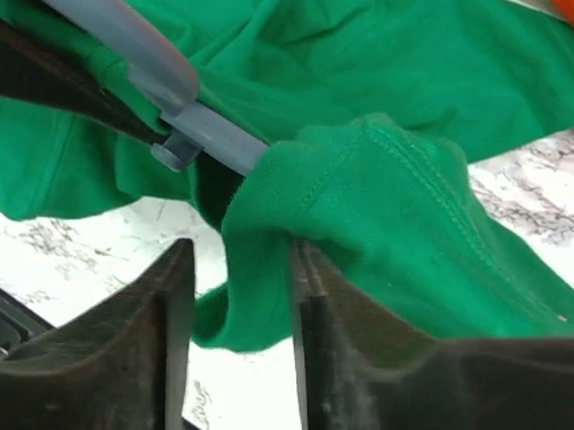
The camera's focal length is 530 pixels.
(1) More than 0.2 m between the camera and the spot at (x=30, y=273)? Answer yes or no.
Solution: yes
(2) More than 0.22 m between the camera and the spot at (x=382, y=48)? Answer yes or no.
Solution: yes
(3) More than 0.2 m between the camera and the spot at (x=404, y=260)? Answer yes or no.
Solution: no
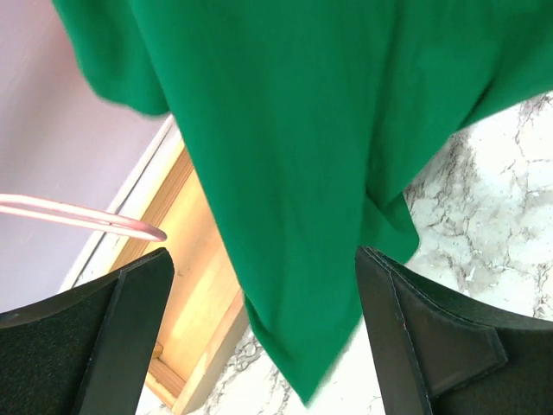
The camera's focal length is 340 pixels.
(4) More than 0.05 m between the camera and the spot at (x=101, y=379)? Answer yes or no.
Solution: yes
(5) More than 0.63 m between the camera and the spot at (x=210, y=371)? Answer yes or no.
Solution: no
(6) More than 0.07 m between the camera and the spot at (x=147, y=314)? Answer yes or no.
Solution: yes
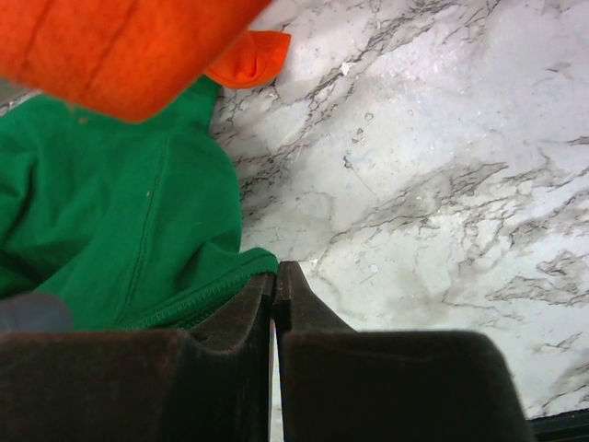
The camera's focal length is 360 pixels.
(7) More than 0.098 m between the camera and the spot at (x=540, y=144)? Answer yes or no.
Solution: yes
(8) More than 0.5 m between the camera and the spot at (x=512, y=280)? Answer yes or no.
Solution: no
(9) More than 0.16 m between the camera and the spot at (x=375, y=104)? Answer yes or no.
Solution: yes
